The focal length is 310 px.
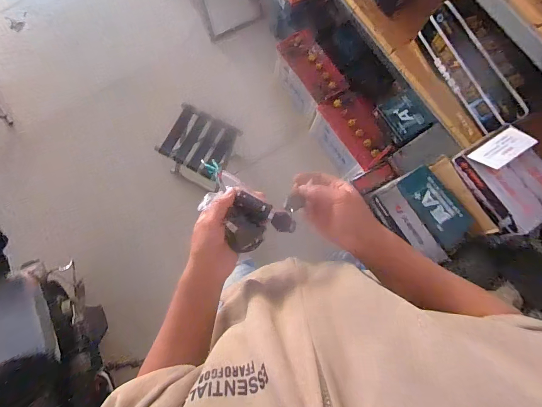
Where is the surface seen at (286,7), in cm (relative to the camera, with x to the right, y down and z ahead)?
(6.8, -94.5, 149.4)

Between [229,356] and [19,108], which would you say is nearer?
[229,356]

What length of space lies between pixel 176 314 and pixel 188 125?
39.19 inches

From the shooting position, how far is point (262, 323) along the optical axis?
12.17 inches

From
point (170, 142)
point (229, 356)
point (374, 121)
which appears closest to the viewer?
point (229, 356)

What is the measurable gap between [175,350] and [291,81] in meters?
1.394

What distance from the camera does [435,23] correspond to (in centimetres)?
123.0

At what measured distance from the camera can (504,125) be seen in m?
1.166

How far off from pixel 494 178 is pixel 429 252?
30.7cm

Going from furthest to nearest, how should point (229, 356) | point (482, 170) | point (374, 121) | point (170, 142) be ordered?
point (374, 121)
point (170, 142)
point (482, 170)
point (229, 356)

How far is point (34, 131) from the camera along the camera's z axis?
4.961ft

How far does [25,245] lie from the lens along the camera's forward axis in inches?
48.75

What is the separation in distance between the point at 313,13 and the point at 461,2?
2.009 ft

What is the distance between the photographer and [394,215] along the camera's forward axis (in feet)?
3.717

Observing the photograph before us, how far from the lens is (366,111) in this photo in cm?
139.5

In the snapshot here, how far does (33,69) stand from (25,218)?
859mm

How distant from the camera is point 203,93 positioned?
222.5cm

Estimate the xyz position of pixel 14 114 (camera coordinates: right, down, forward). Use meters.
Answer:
(-1.378, -0.478, 1.510)

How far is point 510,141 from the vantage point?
1032 millimetres

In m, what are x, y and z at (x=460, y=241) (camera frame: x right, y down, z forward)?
(0.645, 0.132, 1.131)

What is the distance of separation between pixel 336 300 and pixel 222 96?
7.106 feet

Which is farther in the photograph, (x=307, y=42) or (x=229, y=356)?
(x=307, y=42)

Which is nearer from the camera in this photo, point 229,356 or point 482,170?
point 229,356
